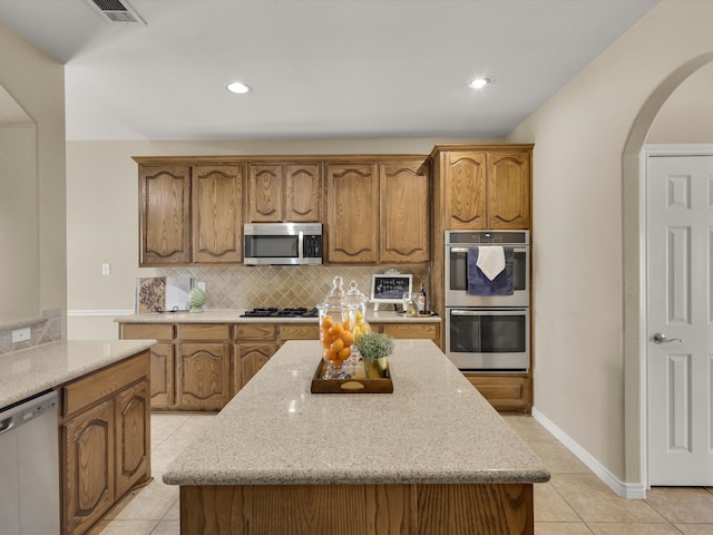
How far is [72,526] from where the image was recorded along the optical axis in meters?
1.87

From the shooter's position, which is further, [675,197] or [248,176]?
[248,176]

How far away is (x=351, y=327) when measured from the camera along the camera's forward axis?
160 centimetres

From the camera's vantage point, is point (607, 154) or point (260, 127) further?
point (260, 127)

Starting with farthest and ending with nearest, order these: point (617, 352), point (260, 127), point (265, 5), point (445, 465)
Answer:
point (260, 127) → point (617, 352) → point (265, 5) → point (445, 465)

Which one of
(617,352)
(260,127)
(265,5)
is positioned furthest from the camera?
(260,127)

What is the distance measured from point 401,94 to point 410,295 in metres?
1.84

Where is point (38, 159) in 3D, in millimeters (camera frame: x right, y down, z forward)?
(-1854, -627, 2373)

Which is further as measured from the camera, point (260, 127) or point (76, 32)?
point (260, 127)

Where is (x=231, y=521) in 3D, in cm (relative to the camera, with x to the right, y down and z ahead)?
(-32, 64, 103)

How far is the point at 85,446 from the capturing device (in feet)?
6.38

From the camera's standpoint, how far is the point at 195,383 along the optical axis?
370cm

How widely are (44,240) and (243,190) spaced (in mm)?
1817

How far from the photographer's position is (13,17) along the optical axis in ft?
6.87

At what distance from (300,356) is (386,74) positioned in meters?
1.96

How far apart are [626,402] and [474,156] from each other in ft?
7.26

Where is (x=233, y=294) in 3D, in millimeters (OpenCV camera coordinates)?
(-1290, 286, 4266)

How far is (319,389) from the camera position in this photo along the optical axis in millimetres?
1502

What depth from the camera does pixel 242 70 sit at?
273 centimetres

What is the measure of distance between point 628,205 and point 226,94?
2.83m

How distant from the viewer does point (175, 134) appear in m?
4.05

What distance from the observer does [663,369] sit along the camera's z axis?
2.39m

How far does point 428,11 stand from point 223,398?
3.36 m
